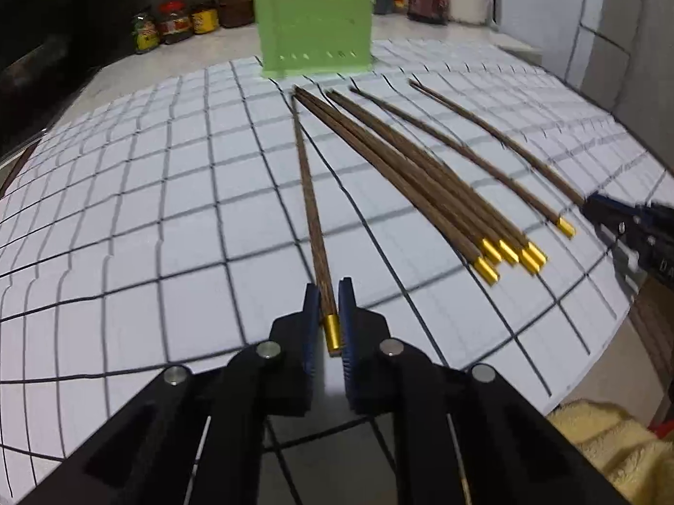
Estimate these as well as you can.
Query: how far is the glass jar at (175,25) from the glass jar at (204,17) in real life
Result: Estimated: 7.9 centimeters.
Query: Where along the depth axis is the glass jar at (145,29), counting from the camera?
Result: I'd say 53.4 centimeters.
